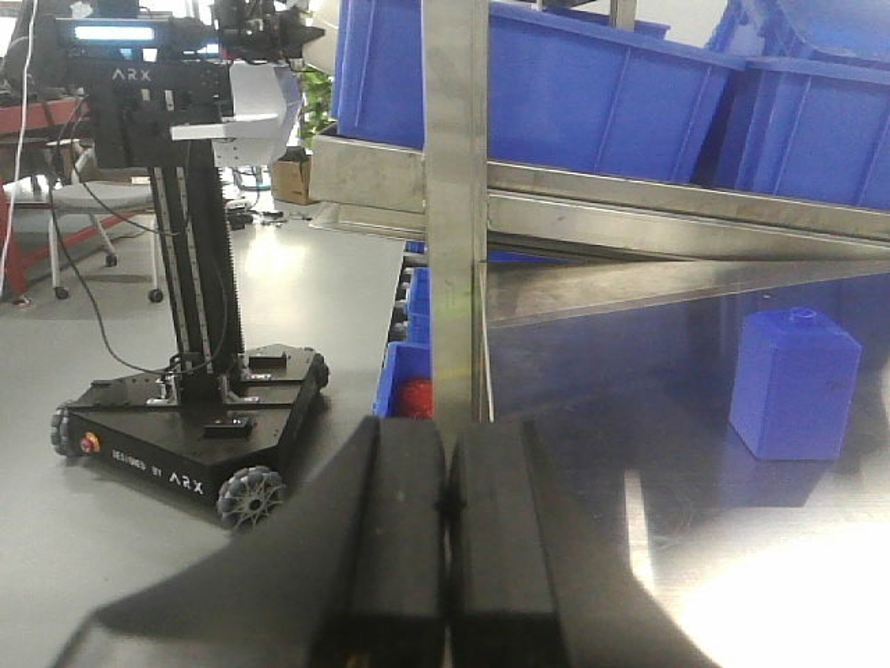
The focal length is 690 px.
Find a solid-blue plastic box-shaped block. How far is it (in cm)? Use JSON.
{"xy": [798, 361], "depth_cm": 35.1}
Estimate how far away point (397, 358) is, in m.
1.146
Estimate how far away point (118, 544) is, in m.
1.289
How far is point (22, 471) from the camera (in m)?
1.472
